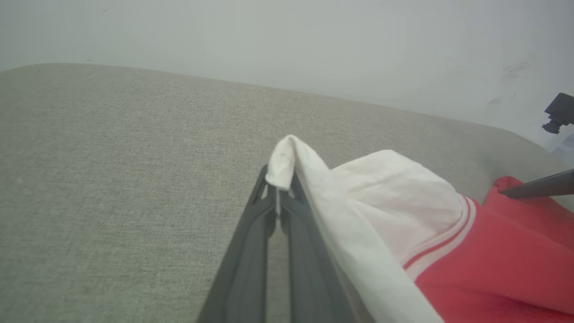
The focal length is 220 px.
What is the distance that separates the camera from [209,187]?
0.19 m

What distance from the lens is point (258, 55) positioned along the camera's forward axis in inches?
20.20

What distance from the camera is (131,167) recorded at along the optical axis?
7.29 inches

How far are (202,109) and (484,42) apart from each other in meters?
0.70

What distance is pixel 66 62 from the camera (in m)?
0.48

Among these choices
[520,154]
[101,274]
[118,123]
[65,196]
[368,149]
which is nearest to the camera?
[101,274]

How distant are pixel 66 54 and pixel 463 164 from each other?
792mm

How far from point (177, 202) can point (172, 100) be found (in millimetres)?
162

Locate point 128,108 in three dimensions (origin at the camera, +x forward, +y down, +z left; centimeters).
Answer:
(24.9, -5.0, 17.8)

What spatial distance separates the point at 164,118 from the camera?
0.25 metres

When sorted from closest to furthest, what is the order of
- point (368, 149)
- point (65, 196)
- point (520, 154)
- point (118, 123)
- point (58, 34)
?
point (65, 196) → point (118, 123) → point (368, 149) → point (520, 154) → point (58, 34)

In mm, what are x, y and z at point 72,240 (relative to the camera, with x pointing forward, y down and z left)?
(135, 56, 135)

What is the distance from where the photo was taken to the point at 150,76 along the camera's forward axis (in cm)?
32.5

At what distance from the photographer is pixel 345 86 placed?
58.3cm

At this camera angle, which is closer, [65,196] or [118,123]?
[65,196]

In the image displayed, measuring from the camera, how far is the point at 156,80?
0.32 metres

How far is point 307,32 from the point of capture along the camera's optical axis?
490mm

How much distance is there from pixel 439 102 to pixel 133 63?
32.11 inches

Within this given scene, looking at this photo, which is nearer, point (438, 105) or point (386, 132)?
point (386, 132)

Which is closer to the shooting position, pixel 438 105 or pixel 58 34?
pixel 58 34

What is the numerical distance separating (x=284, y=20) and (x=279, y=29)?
2.0 centimetres

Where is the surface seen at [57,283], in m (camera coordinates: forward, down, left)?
(0.116, 0.074, 0.128)

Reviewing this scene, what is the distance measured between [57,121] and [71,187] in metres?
0.10
